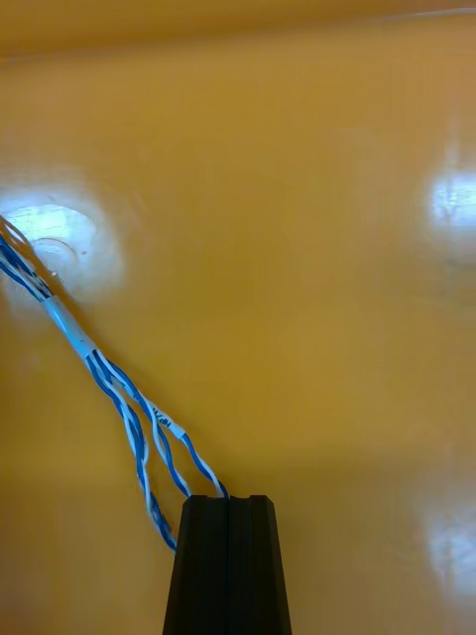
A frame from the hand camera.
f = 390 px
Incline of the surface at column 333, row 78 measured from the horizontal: 0°
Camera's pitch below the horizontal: 81°
